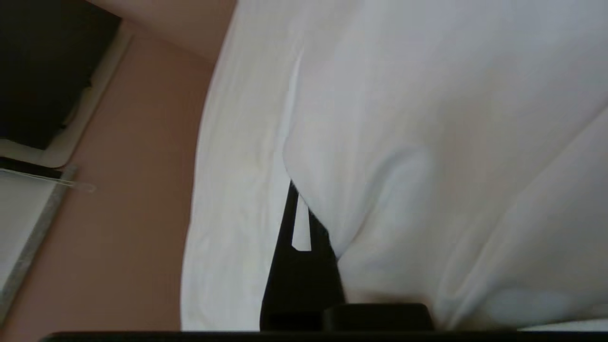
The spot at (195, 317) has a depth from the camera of 0.709 m.
